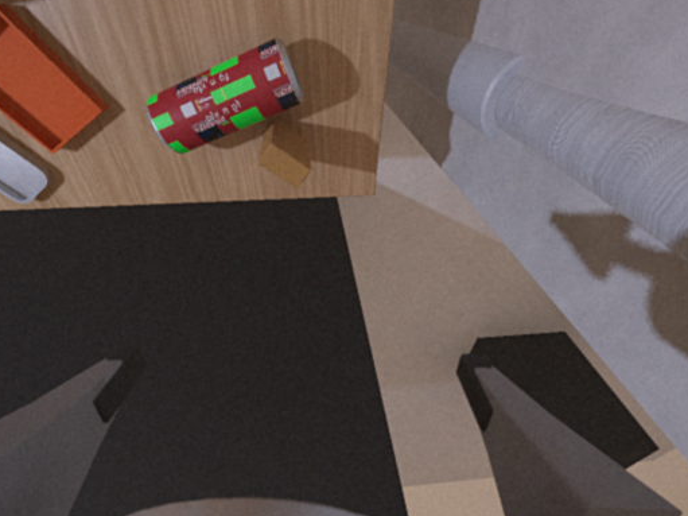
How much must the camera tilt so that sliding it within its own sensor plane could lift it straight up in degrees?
around 51 degrees
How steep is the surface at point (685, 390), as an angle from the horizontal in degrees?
around 90 degrees
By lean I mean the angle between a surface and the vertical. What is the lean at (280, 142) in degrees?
around 1 degree
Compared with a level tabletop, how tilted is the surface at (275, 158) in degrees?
around 1 degree
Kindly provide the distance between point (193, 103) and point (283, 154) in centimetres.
around 9 cm
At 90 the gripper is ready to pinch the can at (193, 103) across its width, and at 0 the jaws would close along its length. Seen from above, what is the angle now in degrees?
around 20 degrees
